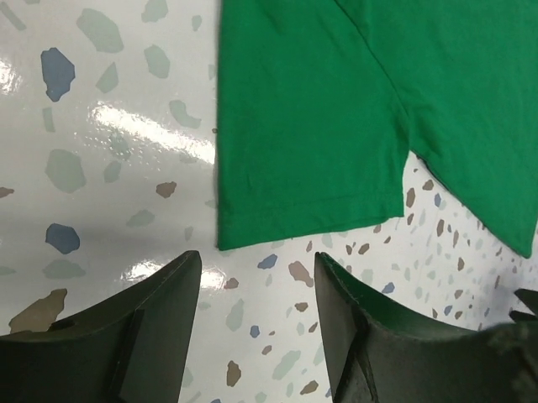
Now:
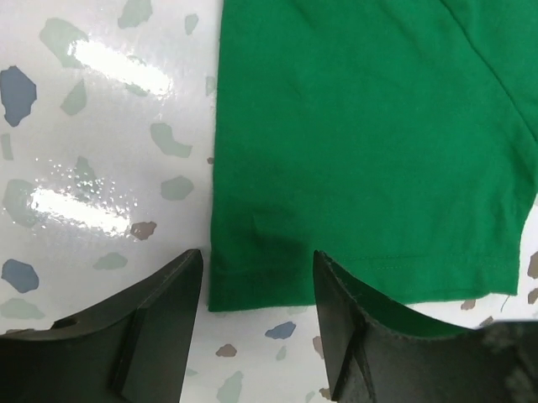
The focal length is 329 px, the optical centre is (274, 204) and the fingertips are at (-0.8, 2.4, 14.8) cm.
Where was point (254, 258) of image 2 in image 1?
[249, 205]
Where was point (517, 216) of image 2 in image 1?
[400, 165]
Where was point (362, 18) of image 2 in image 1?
[309, 28]
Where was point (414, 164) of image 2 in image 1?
[343, 131]
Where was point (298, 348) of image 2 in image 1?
[280, 274]
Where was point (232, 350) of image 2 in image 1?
[235, 282]
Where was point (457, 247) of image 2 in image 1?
[370, 188]
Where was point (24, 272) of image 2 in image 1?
[66, 234]
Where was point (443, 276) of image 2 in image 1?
[363, 209]
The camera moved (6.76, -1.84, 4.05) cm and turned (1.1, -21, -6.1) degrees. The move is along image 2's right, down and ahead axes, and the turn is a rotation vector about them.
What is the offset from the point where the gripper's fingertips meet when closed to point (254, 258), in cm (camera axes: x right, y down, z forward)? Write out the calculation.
Same point in image 1: (249, 205)
Lens distortion: small
With the camera's turn undone = (249, 205) rotated by (-1.1, 21, 6.1) degrees = (372, 215)
Shift in x = 372 − 254 = 118 px
Pixels from centre = 372 − 274 = 98 px
Depth = (focal length × move right − pixels from centre × move ahead) ÷ shift = (329 × 6.76 − 98 × 4.05) ÷ 118 = (2224.04 − 396.9) ÷ 118 = 1827.14 ÷ 118 = 15.5 cm
Right of the camera = (x − centre x) × depth ÷ focal length = (254 − 274) × 15.5 ÷ 329 = -0.9 cm
Down from the camera = (y − centre y) × depth ÷ focal length = (258 − 204) × 15.5 ÷ 329 = 2.5 cm
Offset = (right, down, depth) − fingertips = (-0.9, 2.5, 15.5) − (-0.8, 2.4, 14.8) = (-0.1, 0.1, 0.7) cm
Would the fingertips close on that exact spot? yes
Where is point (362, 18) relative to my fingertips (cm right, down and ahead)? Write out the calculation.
Same point in image 1: (309, 28)
Lens distortion: small
With the camera's turn undone = (309, 28) rotated by (-1.1, 21, 6.1) degrees = (463, 26)
Shift in x = 463 − 362 = 101 px
Pixels from centre = 463 − 274 = 189 px
Depth = (focal length × move right − pixels from centre × move ahead) ÷ shift = (329 × 6.76 − 189 × 4.05) ÷ 101 = (2224.04 − 765.45) ÷ 101 = 1458.59 ÷ 101 = 14.4 cm
Right of the camera = (x − centre x) × depth ÷ focal length = (362 − 274) × 14.4 ÷ 329 = 3.9 cm
Down from the camera = (y − centre y) × depth ÷ focal length = (18 − 204) × 14.4 ÷ 329 = -8.1 cm
Offset = (right, down, depth) − fingertips = (3.9, -8.1, 14.4) − (-0.8, 2.4, 14.8) = (4.7, -10.5, -0.4) cm
Would the fingertips close on that exact spot? no
